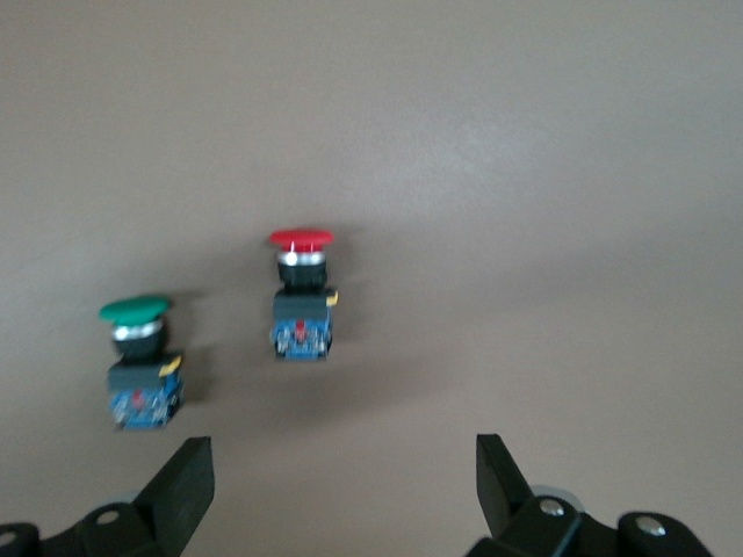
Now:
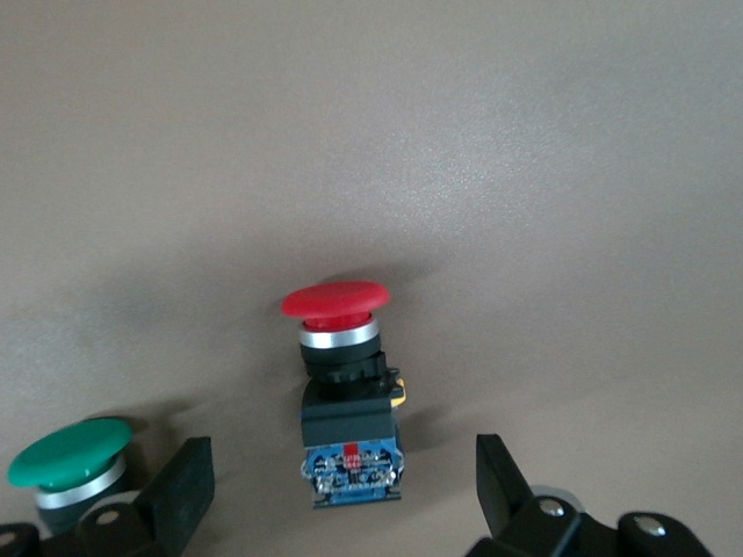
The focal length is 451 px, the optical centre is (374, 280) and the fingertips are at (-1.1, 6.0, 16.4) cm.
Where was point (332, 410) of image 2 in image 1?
[291, 301]
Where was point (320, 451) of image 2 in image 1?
[282, 325]
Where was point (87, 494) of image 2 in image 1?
[143, 335]
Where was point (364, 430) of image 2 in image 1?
[309, 315]
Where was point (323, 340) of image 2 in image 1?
[290, 259]
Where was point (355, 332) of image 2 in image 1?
[310, 258]
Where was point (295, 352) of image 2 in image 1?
[273, 269]
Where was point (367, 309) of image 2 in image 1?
[319, 244]
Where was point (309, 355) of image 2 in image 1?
[281, 269]
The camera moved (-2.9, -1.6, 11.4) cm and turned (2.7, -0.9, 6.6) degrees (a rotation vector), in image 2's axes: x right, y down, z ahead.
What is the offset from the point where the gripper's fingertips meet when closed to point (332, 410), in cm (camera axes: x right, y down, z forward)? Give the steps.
In image 1: (291, 301)
Lens distortion: small
Corrected for the turn = (291, 301) rotated by (-2.7, 0.9, -6.6) degrees = (302, 331)
Disparity in y = 331 - 410 = -79 px
Pixels from centre = 331 - 280 = 51 px
Depth = (focal length · move down - pixels from centre · move ahead) / disparity = (451 · (-1.6) - 51 · 11.4) / (-79) = (-721.6 - 581.4) / (-79) = -1303 / (-79) = 16.5 cm
Right of the camera = (x - centre x) · depth / focal length = (332 - 374) · 16.5 / 451 = -1.5 cm
Down from the camera = (y - centre y) · depth / focal length = (410 - 280) · 16.5 / 451 = 4.8 cm
From the fingertips = (right, down, depth) - fingertips = (-1.5, 4.8, 16.5) - (-1.1, 6.0, 16.4) = (-0.4, -1.2, 0.1) cm
Between the fingers? maybe
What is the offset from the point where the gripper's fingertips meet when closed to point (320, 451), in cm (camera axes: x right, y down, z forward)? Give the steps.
In image 1: (282, 325)
Lens distortion: small
Corrected for the turn = (282, 325) rotated by (-2.7, 0.9, -6.6) degrees = (296, 356)
Disparity in y = 356 - 451 = -95 px
Pixels from centre = 356 - 280 = 76 px
Depth = (focal length · move down - pixels from centre · move ahead) / disparity = (451 · (-1.6) - 76 · 11.4) / (-95) = (-721.6 - 866.4) / (-95) = -1588 / (-95) = 16.7 cm
Right of the camera = (x - centre x) · depth / focal length = (320 - 374) · 16.7 / 451 = -2.0 cm
Down from the camera = (y - centre y) · depth / focal length = (451 - 280) · 16.7 / 451 = 6.3 cm
From the fingertips = (right, down, depth) - fingertips = (-2.0, 6.3, 16.7) - (-1.1, 6.0, 16.4) = (-0.9, 0.3, 0.3) cm
Between the fingers? yes
